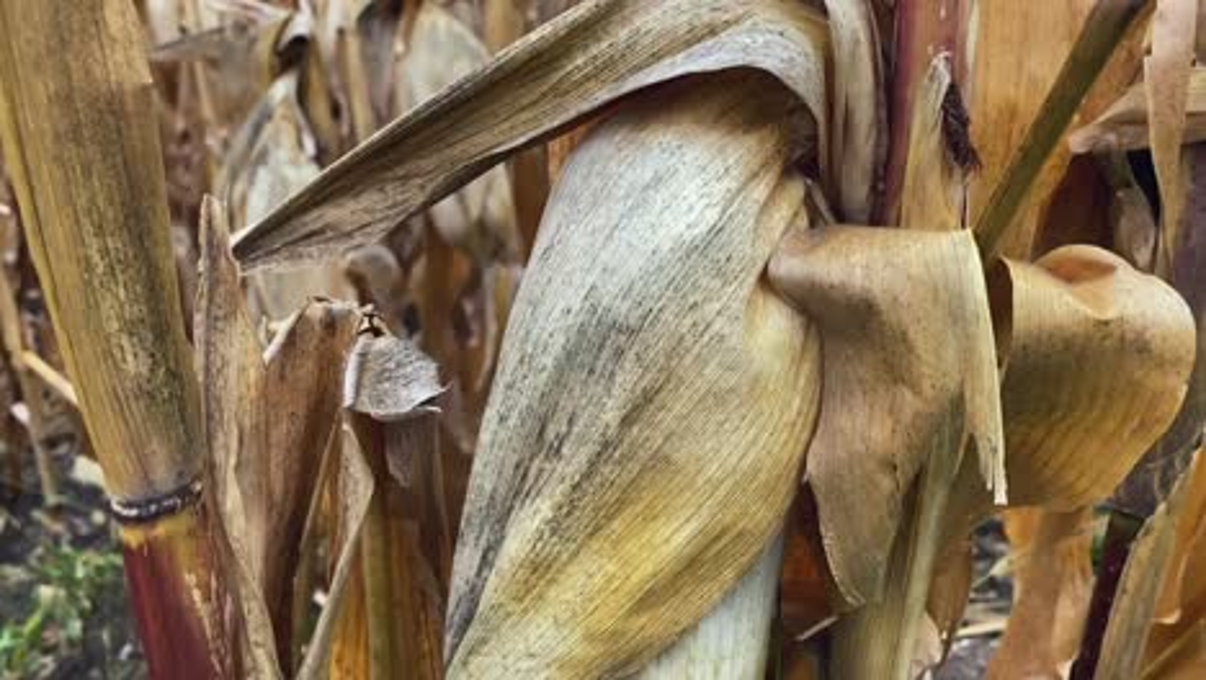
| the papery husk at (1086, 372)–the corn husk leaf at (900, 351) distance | 0.047 meters |
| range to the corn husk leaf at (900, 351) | 0.507 meters |
